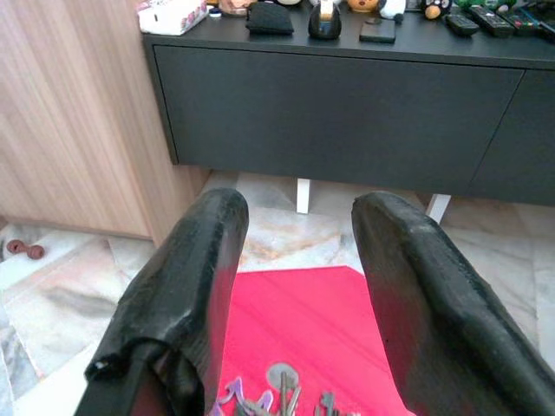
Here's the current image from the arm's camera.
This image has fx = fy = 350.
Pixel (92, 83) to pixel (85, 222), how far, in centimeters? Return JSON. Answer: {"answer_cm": 43.8}
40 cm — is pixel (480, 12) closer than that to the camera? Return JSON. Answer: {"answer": false}
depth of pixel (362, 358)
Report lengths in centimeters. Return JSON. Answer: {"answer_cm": 35.2}
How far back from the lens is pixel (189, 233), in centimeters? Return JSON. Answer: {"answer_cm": 6.9}
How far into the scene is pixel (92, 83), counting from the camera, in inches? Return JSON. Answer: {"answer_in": 25.6}
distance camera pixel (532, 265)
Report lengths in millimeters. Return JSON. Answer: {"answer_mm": 949}
